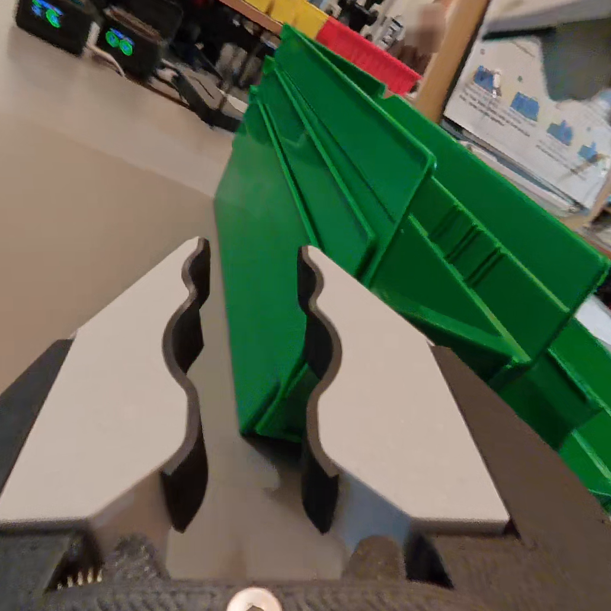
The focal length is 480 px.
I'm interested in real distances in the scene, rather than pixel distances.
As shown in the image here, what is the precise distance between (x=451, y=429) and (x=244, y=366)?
0.19 meters

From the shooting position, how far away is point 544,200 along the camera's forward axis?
643mm

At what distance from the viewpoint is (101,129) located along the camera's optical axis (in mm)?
414

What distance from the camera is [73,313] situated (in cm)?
24.1

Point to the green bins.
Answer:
(402, 255)

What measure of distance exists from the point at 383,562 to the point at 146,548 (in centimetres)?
2.9

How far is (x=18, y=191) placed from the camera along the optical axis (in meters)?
0.29

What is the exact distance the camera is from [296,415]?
22.5 centimetres

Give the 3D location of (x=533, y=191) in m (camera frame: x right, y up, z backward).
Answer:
(0.280, 0.145, -0.628)

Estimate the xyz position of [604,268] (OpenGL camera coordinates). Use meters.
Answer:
(0.129, 0.017, -0.224)

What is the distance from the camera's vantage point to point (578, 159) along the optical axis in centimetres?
65.4

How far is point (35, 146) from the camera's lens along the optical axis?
336 millimetres

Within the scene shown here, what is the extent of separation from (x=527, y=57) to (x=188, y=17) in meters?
1.57

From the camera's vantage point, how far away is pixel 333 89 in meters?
0.26
